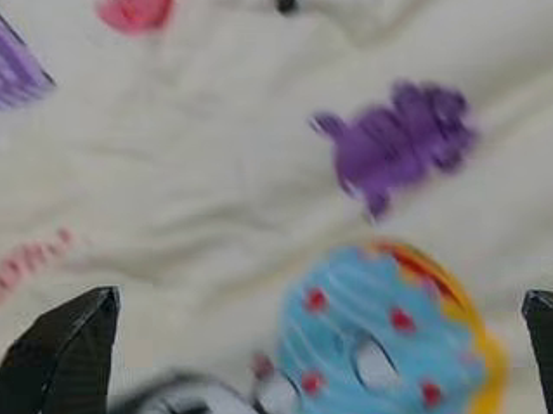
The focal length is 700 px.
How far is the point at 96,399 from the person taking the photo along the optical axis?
0.099 metres

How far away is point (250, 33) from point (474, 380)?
33.5cm

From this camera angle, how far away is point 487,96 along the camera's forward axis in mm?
492

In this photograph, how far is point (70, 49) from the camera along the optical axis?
611mm

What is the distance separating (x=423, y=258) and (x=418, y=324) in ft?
0.140

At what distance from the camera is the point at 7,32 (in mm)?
647

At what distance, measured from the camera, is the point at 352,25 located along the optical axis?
557 mm

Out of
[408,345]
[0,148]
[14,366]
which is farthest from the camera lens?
[0,148]

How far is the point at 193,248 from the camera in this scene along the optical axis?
452mm

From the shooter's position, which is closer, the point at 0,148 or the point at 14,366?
the point at 14,366

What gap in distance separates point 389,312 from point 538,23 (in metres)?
0.258

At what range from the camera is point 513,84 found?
49.6 cm

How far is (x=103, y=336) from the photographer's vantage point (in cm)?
10.5

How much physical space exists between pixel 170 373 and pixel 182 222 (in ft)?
0.376

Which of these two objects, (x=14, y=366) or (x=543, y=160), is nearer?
(x=14, y=366)

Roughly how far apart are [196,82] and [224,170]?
0.327 ft

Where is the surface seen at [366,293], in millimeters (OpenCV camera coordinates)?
(50, 49, 398)

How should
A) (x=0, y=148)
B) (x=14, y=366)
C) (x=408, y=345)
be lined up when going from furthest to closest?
(x=0, y=148) → (x=408, y=345) → (x=14, y=366)

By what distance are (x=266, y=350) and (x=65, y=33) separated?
37.6 cm

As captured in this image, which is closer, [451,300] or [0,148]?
[451,300]

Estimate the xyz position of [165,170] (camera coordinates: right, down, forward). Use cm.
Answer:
(-7.8, -2.5, 50.2)

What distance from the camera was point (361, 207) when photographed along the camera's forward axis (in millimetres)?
448

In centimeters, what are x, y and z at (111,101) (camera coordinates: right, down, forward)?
(-12.9, -8.2, 56.0)
